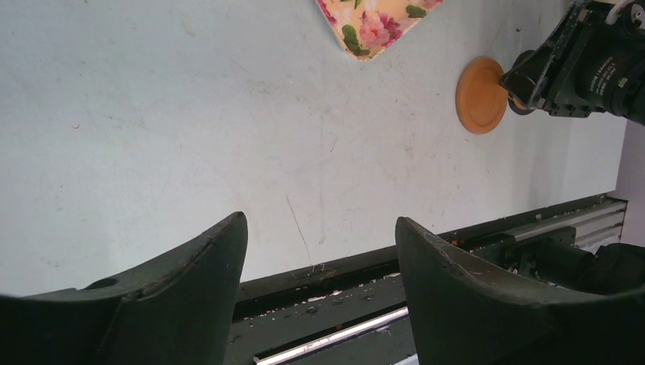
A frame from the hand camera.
Query: Which of these is closer to the viewer: the surface at (540,17) or the surface at (393,156)?
Result: surface at (393,156)
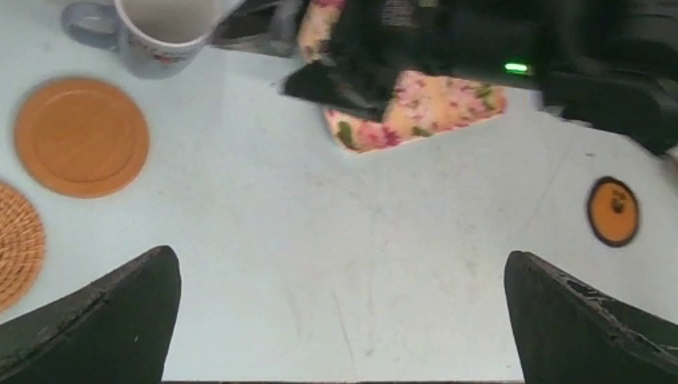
Query: Which of these is closer to the viewer: the surface at (421,354) or the surface at (572,19)?
Result: surface at (572,19)
